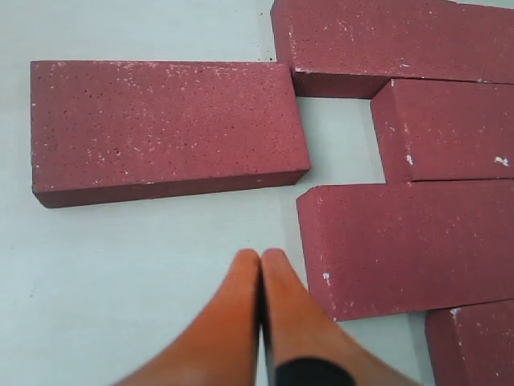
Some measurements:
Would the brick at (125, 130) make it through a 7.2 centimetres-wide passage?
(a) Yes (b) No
b
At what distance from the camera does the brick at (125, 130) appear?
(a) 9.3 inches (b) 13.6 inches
b
